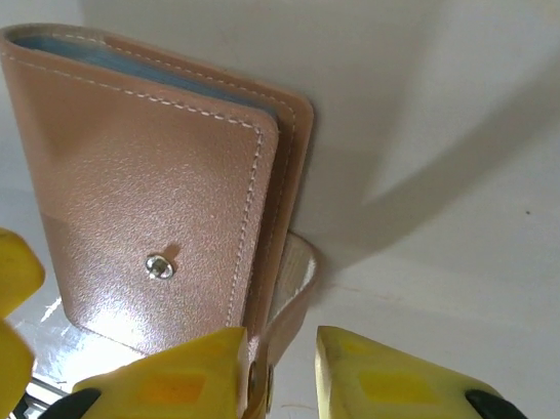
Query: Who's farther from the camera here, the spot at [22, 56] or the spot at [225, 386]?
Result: the spot at [22, 56]
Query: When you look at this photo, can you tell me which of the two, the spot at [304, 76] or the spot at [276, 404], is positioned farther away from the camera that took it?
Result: the spot at [276, 404]
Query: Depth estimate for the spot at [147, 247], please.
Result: 0.111m
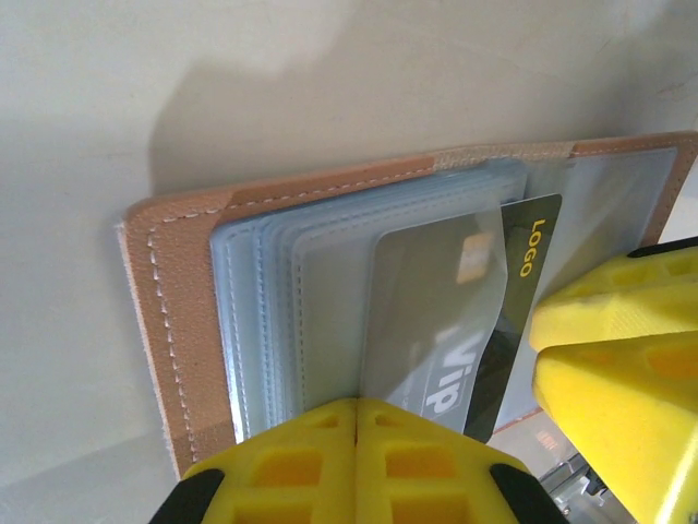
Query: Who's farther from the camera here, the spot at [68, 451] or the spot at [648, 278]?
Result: the spot at [648, 278]
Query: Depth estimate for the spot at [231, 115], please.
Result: 0.063m
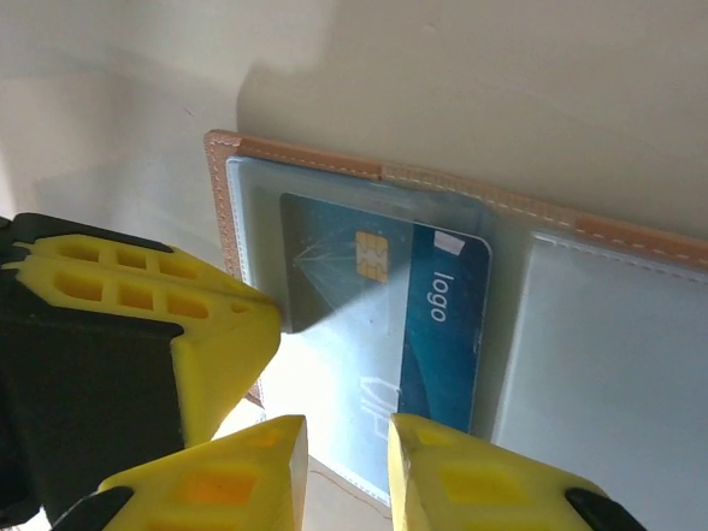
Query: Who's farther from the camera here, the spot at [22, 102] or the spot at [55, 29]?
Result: the spot at [22, 102]
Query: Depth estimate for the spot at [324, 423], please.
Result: 0.156m
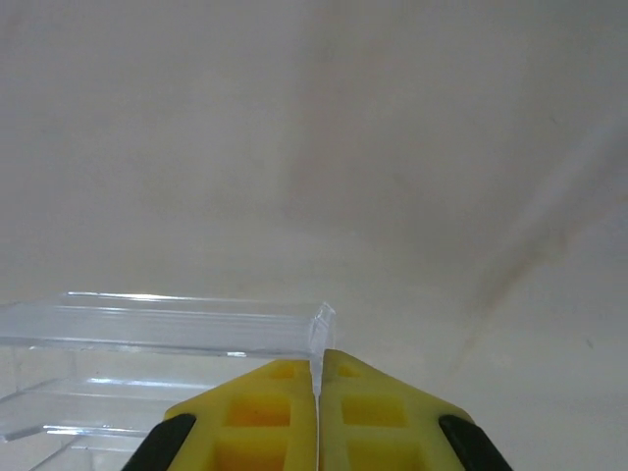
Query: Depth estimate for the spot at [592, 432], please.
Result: 0.165m
